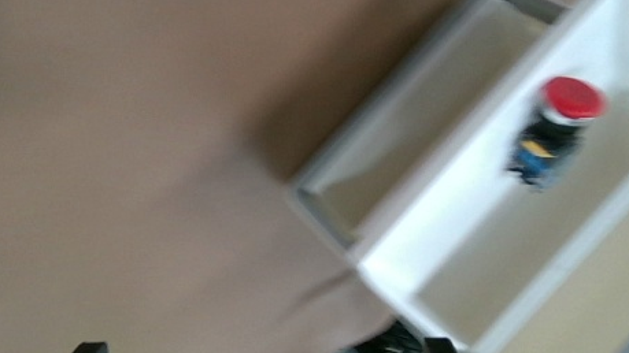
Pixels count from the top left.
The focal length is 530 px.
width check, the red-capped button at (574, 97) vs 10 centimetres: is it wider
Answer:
No.
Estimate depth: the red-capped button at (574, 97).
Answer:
34.1 centimetres.
